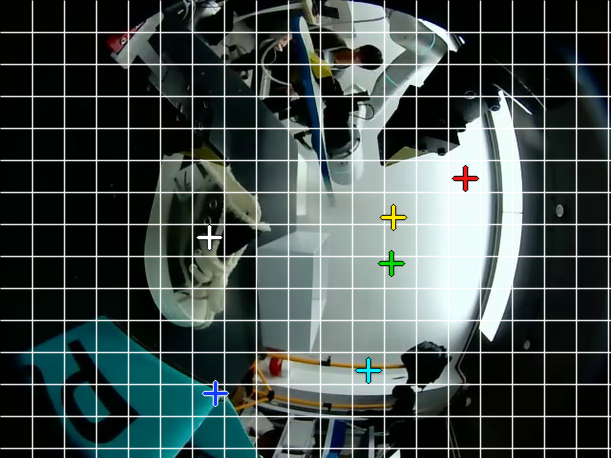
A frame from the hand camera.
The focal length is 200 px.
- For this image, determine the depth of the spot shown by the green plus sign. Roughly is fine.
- Depth: 5 feet.
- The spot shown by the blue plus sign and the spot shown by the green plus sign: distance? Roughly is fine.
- About 6 feet apart.
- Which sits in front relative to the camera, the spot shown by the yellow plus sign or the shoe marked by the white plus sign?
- I'd say the shoe marked by the white plus sign.
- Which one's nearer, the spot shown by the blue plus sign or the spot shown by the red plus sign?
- The spot shown by the blue plus sign sits closer.
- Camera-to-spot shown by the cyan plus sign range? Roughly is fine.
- That's 6 feet.
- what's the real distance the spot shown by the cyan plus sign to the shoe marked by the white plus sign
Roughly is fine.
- approx 8 feet
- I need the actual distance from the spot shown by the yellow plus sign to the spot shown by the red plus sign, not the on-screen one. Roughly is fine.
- ~3 feet
